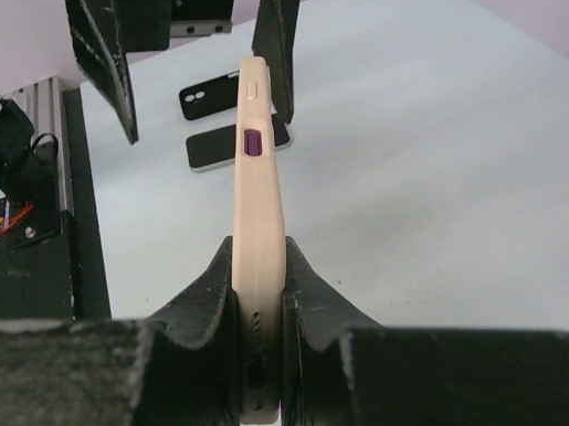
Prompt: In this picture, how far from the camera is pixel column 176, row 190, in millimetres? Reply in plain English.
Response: The z-distance from the camera to pixel column 176, row 190 is 582 mm.

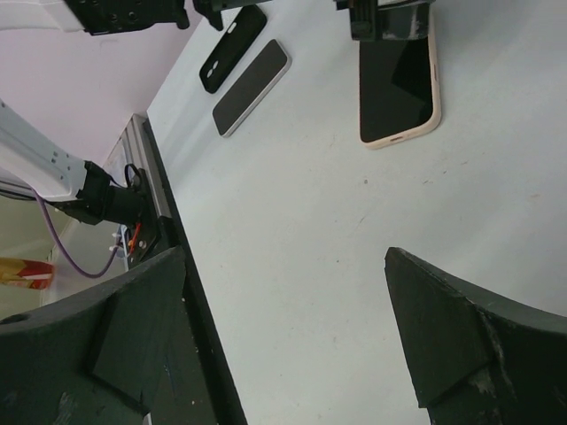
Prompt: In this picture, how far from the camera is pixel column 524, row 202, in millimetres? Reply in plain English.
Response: The z-distance from the camera to pixel column 524, row 202 is 232 mm.

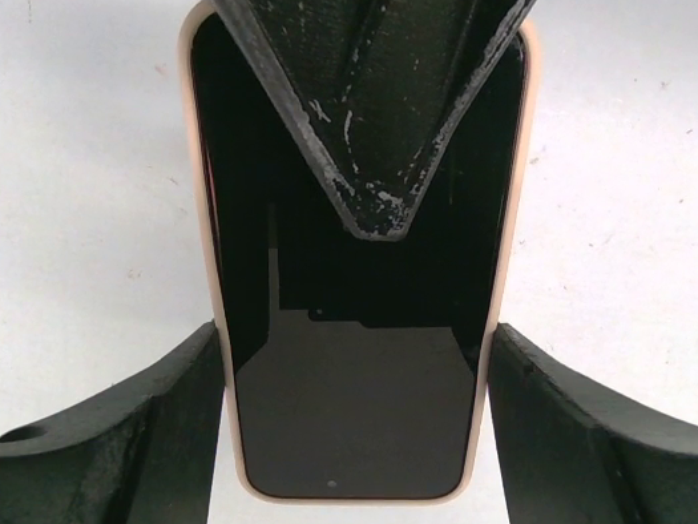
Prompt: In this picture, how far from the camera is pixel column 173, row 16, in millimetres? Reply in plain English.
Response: The z-distance from the camera to pixel column 173, row 16 is 254 mm.

